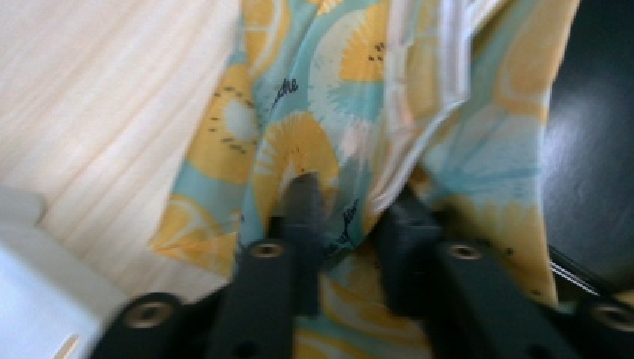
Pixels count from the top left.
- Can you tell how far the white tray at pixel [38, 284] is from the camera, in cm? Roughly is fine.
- It's roughly 9 cm from the lens.
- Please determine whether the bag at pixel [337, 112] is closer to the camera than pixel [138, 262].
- Yes
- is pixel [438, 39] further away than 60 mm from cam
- Yes
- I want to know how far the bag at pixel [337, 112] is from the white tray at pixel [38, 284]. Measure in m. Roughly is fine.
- Close to 0.09 m.
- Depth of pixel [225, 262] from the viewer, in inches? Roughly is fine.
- Roughly 4 in.
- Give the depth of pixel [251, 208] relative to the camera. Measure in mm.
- Estimated at 100 mm.
